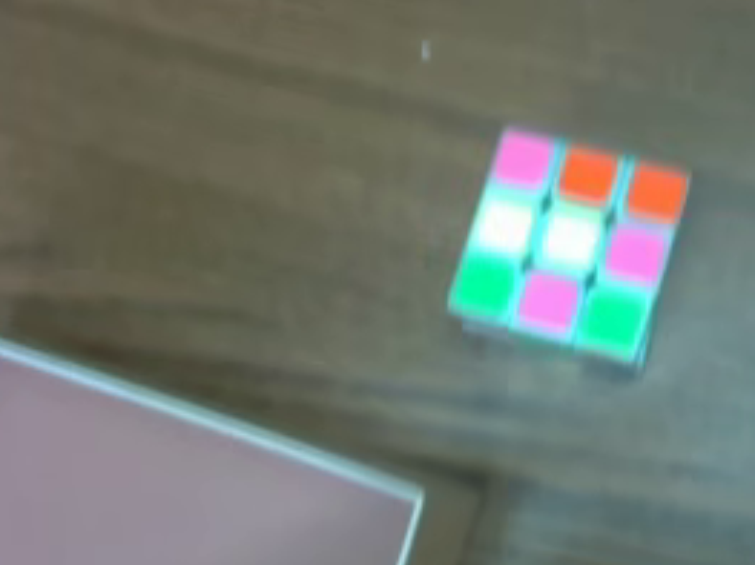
A grasp on the colour-tiled puzzle cube at pixel (569, 245) requires a jaw opening of about 5 centimetres.
